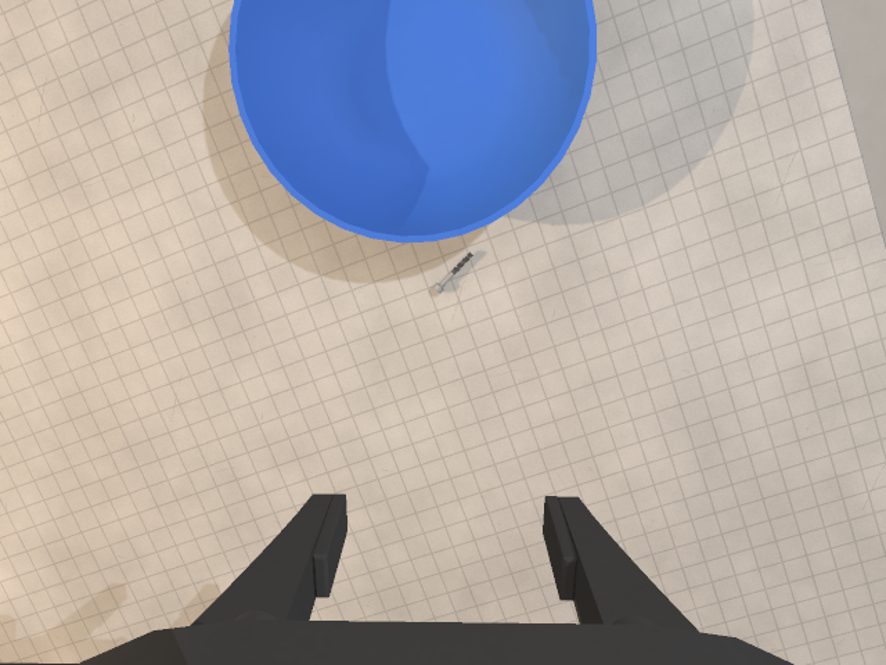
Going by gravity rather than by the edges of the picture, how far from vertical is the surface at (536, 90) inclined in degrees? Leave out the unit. 49
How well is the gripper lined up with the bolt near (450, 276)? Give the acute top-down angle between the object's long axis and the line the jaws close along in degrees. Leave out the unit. 47
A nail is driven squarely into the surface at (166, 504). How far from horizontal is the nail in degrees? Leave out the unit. 90
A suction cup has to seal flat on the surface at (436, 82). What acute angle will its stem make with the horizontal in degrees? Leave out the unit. 90
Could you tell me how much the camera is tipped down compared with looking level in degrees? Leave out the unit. 79
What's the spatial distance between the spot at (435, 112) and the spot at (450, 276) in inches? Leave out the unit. 3.1
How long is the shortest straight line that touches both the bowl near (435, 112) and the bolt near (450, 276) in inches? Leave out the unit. 1.1
